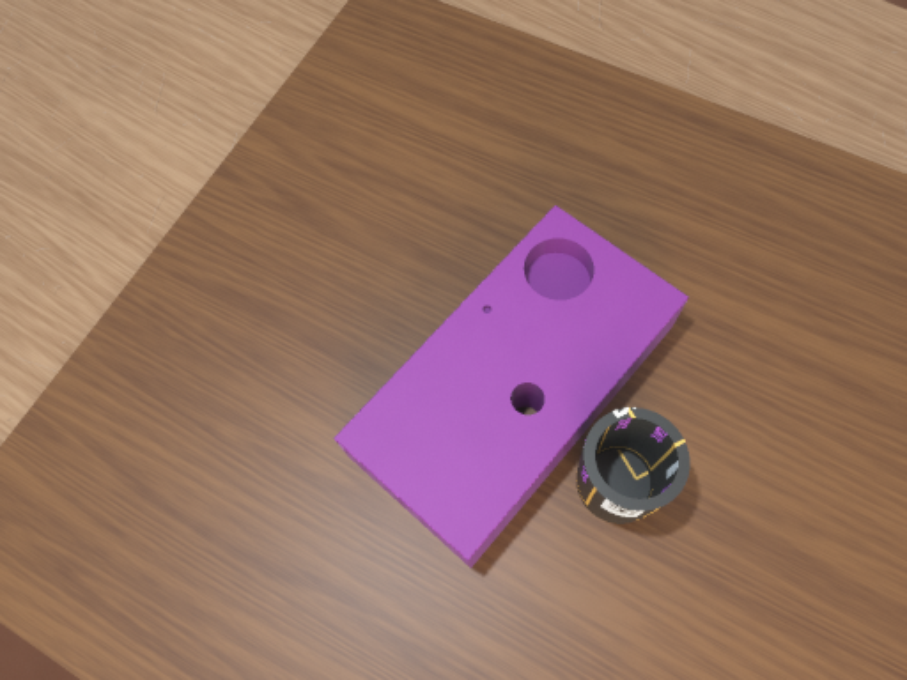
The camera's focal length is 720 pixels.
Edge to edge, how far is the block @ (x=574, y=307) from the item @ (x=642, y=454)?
0.2 inches

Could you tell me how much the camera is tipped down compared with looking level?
67°

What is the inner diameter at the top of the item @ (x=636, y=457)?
1.4 inches

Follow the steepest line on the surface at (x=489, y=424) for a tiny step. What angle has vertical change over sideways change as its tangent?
0°

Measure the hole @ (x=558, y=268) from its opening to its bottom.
0.6 inches

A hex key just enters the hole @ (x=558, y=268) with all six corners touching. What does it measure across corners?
1.4 inches

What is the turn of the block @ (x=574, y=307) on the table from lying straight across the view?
48°

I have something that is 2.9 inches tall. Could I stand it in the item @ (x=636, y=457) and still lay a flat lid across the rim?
Nope

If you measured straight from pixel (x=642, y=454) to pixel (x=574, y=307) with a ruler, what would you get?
3.0 inches

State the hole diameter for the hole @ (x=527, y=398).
0.6 inches

